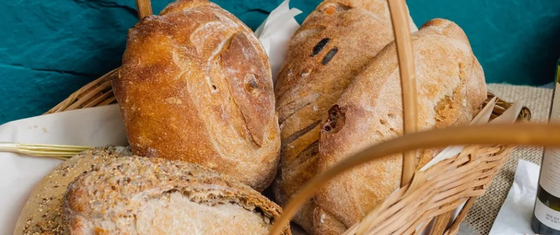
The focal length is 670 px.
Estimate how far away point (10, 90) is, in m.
0.794
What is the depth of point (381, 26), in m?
0.773
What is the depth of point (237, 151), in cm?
66.0
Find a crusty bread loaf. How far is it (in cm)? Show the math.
Position in the image: (384, 114)
Endpoints: (319, 205), (463, 33)
Span in the image = sqrt((463 - 319)**2 + (205 - 33)**2) = 224 px
True span ~ 22.0 cm
Depth = focal length * true span / span in the image = 670 * 22.0 / 224 = 65.8 cm
